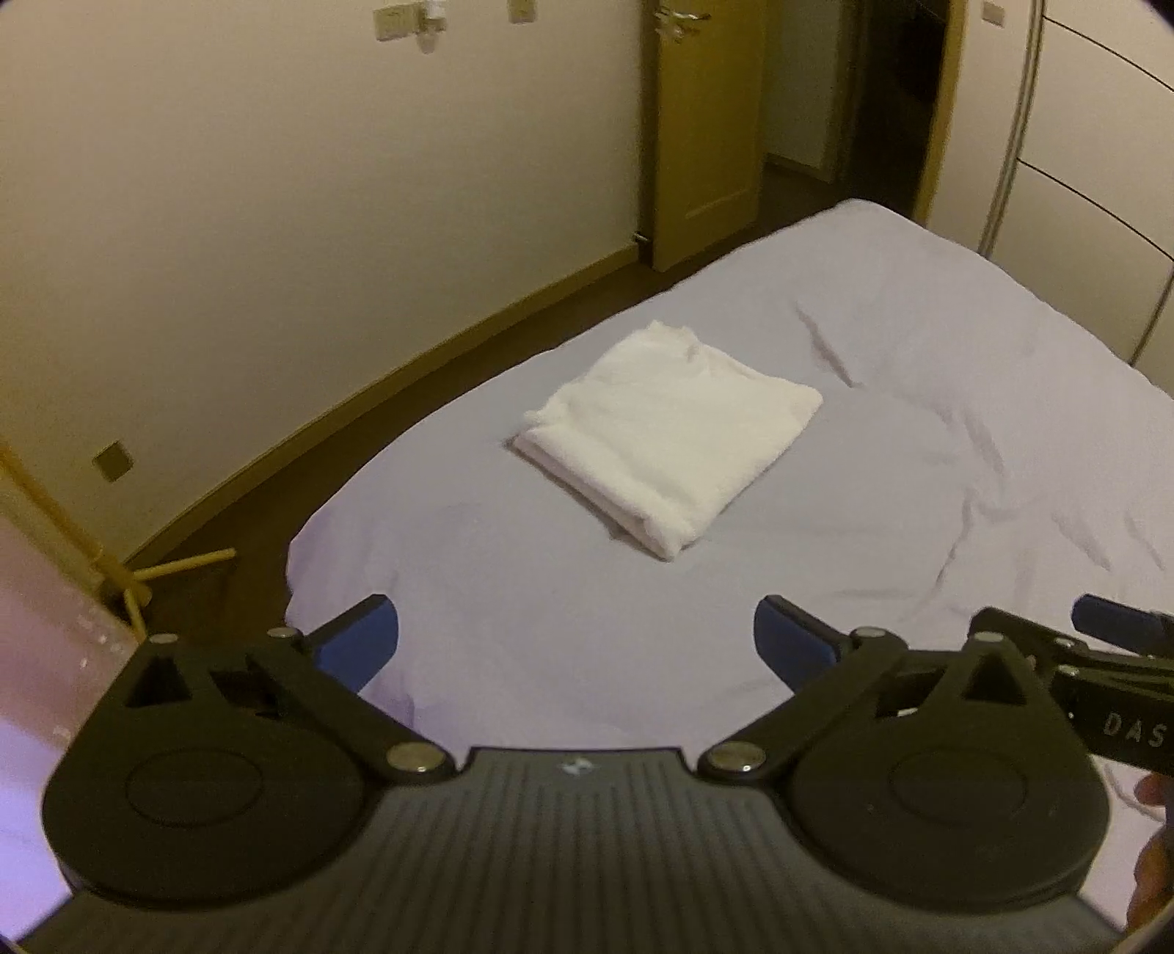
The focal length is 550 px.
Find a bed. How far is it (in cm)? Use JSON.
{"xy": [916, 470], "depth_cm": 60.7}
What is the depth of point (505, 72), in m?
1.03
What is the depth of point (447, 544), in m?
0.52
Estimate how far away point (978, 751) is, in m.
0.05
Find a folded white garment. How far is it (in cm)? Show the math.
Position in the image: (672, 437)
Edges: (590, 366), (751, 483)
Apparent size = √((751 - 590)² + (483 - 366)²) = 199 px
Actual size ≈ 22.5 cm
Distance from the camera = focal length × actual size / apparent size = 550 × 22.5 / 199 = 62.2 cm
